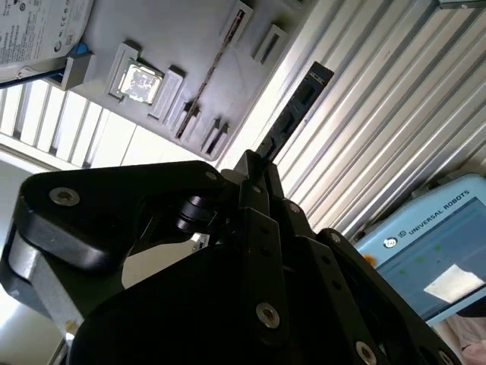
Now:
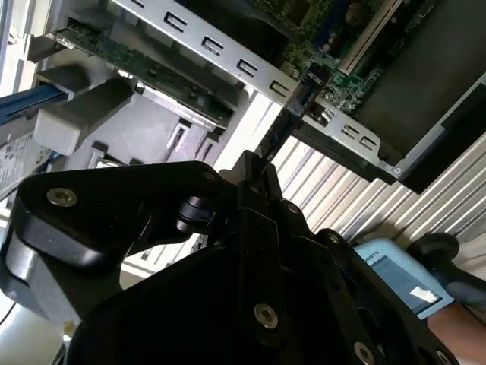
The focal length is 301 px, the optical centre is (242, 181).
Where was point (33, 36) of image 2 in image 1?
out of view
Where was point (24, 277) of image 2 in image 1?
on the gripper
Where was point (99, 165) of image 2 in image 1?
[129, 72]
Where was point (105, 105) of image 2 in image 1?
out of view
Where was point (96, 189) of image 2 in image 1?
on the gripper
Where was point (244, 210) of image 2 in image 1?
on the gripper
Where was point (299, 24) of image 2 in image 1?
out of view
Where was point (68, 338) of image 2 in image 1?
on the gripper
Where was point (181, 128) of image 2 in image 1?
[240, 13]
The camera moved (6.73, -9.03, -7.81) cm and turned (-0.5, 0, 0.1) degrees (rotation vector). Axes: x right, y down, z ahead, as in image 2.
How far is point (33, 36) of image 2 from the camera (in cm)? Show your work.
Same point in image 1: out of view, so can't triangulate
Depth ≈ 20.4 cm
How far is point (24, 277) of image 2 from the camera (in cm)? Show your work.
Same point in image 1: it moves with the camera, so can't triangulate
Depth ≈ 7.2 cm
